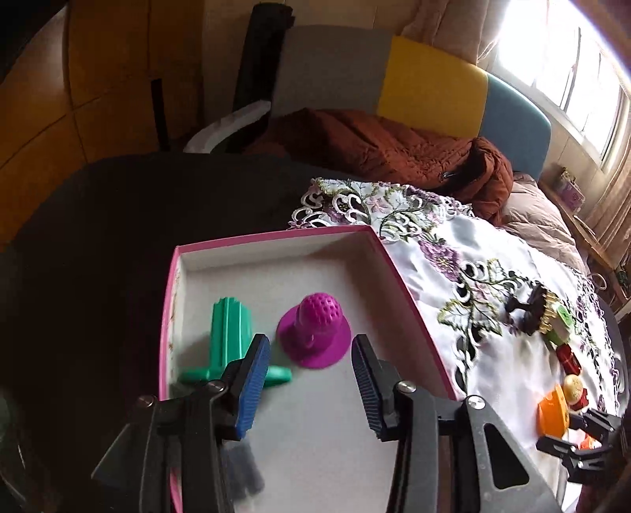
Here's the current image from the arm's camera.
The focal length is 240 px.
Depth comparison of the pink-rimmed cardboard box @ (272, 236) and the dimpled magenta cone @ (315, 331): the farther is the pink-rimmed cardboard box.
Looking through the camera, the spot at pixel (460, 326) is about 207mm away.
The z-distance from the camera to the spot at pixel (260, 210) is 282mm.
